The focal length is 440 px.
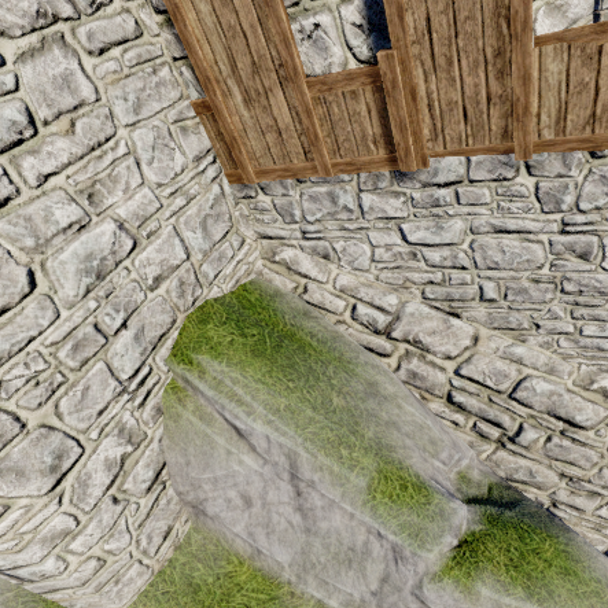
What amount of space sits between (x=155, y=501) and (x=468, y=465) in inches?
152

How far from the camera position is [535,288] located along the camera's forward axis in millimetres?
4735

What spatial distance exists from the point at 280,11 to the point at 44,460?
4.21 meters

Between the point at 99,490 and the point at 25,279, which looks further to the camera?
the point at 99,490

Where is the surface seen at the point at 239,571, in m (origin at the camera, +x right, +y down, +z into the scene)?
(-0.68, 2.98, 5.11)

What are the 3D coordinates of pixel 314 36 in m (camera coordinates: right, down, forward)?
(0.12, -2.41, 3.89)

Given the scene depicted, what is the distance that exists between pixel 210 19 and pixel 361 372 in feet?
13.2

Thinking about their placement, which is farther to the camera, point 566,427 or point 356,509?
point 566,427

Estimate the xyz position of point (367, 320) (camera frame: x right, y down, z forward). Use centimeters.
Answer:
(88, 21, 589)

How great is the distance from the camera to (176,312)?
4.88 meters

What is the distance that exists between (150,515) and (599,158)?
5473 mm

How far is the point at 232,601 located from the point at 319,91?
5375 millimetres

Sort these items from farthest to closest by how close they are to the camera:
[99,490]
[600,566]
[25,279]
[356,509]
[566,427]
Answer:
[566,427], [600,566], [356,509], [99,490], [25,279]

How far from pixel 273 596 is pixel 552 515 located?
360 centimetres

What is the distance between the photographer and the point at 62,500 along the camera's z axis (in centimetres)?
394

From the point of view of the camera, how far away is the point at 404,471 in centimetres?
469

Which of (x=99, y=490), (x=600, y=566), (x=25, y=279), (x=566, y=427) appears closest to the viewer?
(x=25, y=279)

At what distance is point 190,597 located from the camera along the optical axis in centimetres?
487

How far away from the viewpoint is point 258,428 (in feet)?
14.9

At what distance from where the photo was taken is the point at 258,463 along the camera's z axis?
186 inches

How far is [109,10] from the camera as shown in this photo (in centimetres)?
405

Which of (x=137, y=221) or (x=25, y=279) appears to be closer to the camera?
(x=25, y=279)

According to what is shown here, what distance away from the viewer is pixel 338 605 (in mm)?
4787
